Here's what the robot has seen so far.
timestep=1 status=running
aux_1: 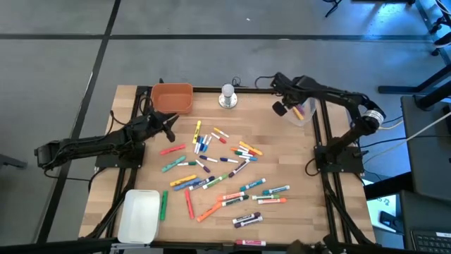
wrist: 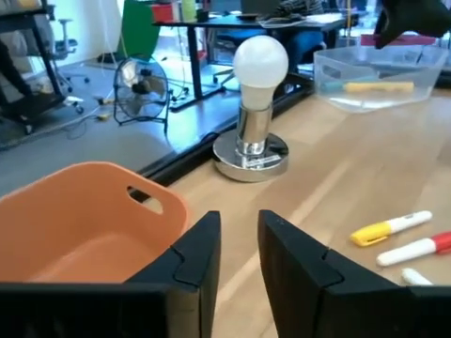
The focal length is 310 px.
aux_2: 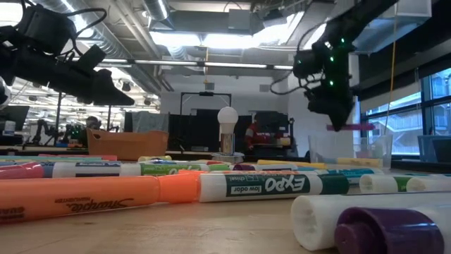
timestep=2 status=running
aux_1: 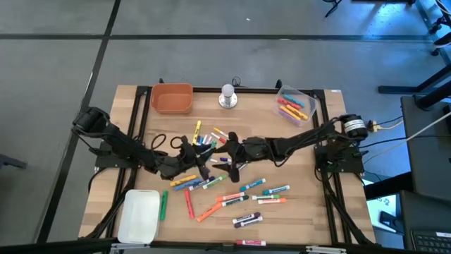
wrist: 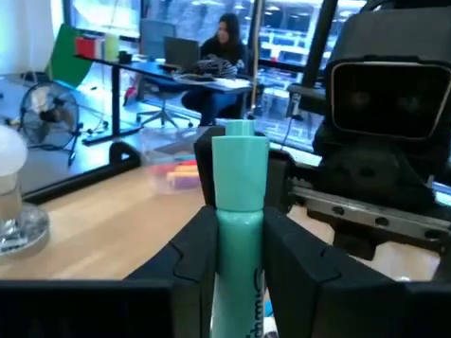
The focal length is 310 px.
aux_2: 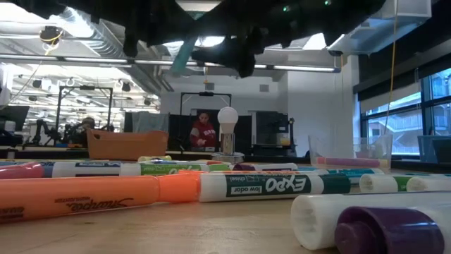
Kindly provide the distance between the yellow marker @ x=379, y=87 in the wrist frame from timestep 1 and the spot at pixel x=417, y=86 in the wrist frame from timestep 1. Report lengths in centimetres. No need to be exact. Around 8 cm.
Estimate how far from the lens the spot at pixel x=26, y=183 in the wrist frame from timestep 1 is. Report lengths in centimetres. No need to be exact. Around 201 cm.
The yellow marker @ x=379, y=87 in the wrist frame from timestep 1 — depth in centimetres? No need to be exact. Around 53 cm.
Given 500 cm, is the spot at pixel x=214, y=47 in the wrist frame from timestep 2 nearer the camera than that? Yes.
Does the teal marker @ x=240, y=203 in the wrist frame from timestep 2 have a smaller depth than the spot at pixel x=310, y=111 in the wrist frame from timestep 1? Yes.
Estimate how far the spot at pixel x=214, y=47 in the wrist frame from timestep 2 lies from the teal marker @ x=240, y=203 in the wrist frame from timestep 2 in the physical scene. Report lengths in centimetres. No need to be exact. Around 272 cm.
